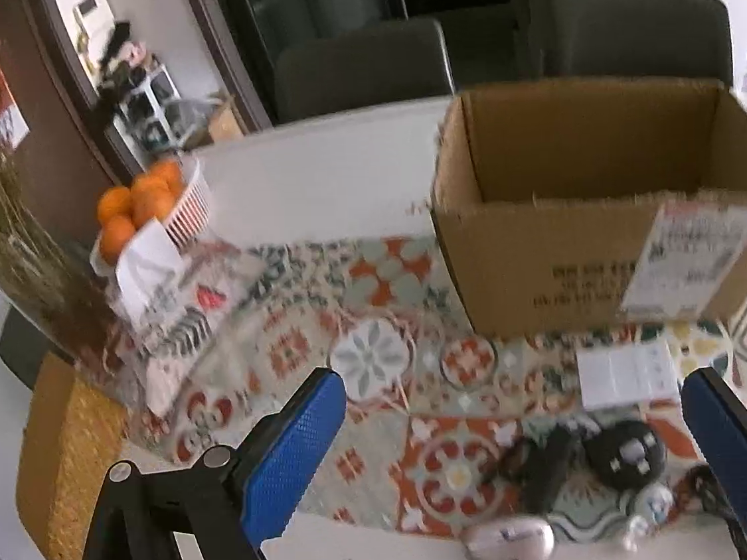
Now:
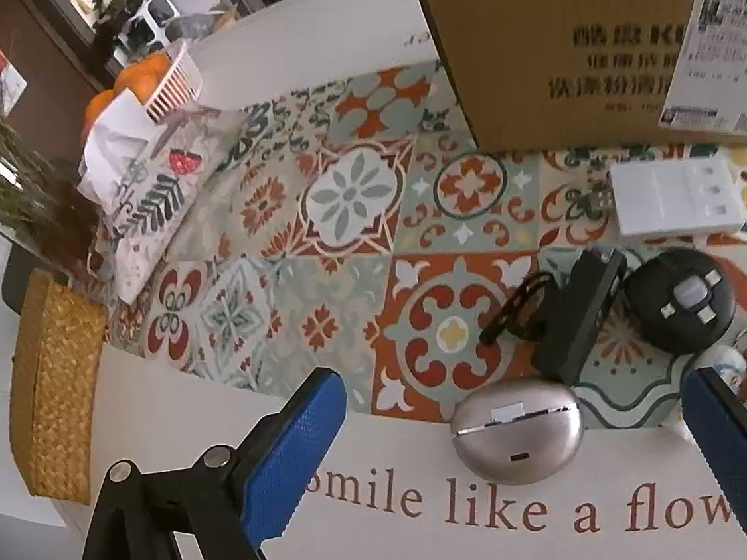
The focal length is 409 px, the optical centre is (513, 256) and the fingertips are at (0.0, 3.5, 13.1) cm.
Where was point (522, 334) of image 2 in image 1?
[511, 478]
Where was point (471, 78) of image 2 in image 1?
[475, 295]
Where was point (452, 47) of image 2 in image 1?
[463, 277]
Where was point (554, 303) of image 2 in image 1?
[534, 458]
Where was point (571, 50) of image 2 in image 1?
[551, 279]
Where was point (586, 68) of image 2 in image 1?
[561, 289]
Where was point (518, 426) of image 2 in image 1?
[510, 542]
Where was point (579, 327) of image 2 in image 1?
[552, 474]
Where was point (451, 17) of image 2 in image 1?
[463, 258]
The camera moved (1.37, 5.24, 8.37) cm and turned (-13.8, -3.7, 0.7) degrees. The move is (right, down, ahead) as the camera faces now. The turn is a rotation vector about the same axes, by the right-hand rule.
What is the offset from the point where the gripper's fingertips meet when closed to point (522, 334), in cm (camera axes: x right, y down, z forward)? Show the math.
Match in image 1: (511, 478)
Lens distortion: too large to triangulate
Estimated depth ~ 20.8 cm
Right of the camera = (x - centre x) * depth / focal length = (522 - 513) * 20.8 / 409 = 0.5 cm
Down from the camera = (y - centre y) * depth / focal length = (334 - 256) * 20.8 / 409 = 4.0 cm
Offset = (right, down, depth) - fingertips = (0.5, 4.0, 20.8) - (0.0, 3.5, 13.1) = (0.5, 0.5, 7.7) cm
Is that point where the fingertips would close? no
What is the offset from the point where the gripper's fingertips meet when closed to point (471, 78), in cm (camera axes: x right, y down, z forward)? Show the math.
Match in image 1: (475, 295)
Lens distortion: too large to triangulate
Estimated depth ~ 20.3 cm
Right of the camera ~ -2.3 cm
Down from the camera ~ -9.5 cm
Offset = (right, down, depth) - fingertips = (-2.3, -9.5, 20.3) - (0.0, 3.5, 13.1) = (-2.3, -13.0, 7.2) cm
Is that point where the fingertips would close? no
